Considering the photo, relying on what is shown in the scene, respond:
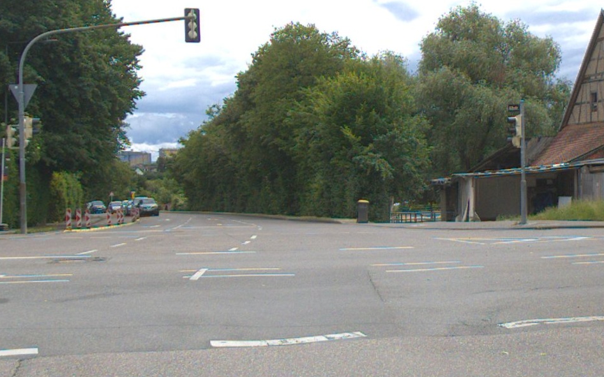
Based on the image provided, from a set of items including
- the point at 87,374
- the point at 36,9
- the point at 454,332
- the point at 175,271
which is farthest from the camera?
the point at 36,9

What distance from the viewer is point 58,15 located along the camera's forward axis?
1952 inches

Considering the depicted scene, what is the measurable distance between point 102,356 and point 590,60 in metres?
54.1

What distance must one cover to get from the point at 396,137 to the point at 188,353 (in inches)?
1532

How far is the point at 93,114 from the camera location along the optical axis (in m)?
53.6

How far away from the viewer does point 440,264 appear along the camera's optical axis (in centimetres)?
1638

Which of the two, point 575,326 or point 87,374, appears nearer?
point 87,374

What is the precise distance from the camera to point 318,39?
70.8m

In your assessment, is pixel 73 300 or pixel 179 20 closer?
pixel 73 300

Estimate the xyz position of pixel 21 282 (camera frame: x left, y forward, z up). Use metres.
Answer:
(3.83, 14.69, -1.23)

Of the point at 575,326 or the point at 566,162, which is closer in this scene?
the point at 575,326

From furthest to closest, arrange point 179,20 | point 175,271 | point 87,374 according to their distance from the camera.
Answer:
point 179,20 > point 175,271 > point 87,374

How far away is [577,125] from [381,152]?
723 inches

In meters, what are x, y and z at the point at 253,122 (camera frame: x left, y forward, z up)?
(3.31, 71.41, 4.32)

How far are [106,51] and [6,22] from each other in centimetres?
974

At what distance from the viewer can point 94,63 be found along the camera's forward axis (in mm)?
52296

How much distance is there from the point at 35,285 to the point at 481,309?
6.21m

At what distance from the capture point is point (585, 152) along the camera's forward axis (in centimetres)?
5185

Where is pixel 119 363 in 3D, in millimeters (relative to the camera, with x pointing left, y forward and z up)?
(1454, 8504, -1345)

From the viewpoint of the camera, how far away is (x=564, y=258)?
657 inches

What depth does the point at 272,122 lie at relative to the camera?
72.5 m

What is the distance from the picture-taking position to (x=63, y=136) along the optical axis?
169 ft

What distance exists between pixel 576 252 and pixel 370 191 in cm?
3063
